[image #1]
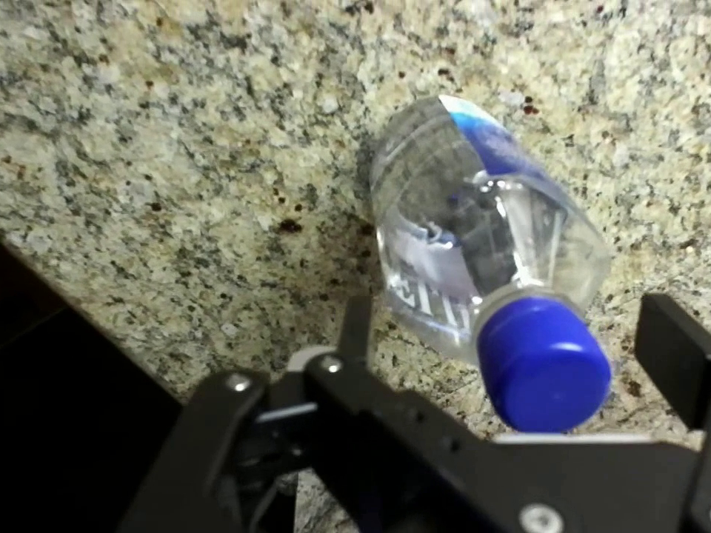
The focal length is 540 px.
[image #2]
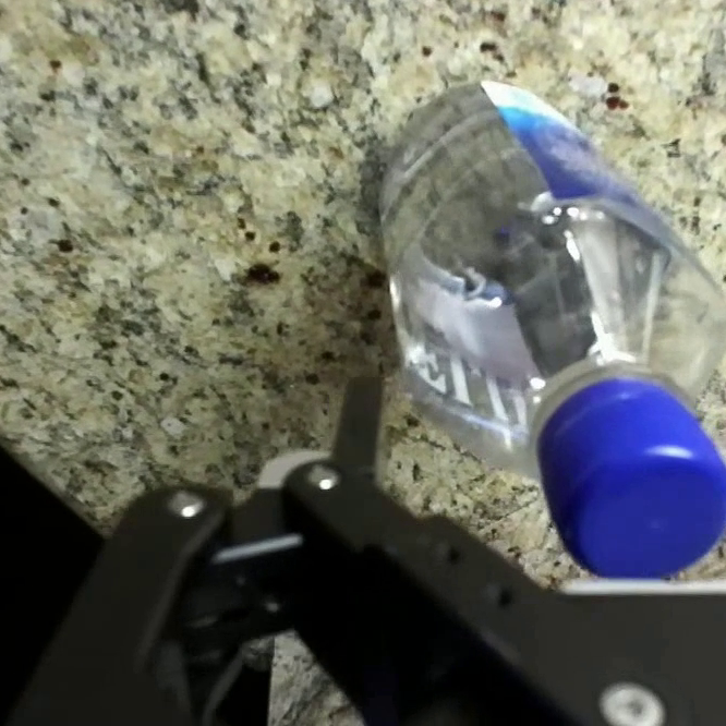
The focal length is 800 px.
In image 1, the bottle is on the right.
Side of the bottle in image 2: right.
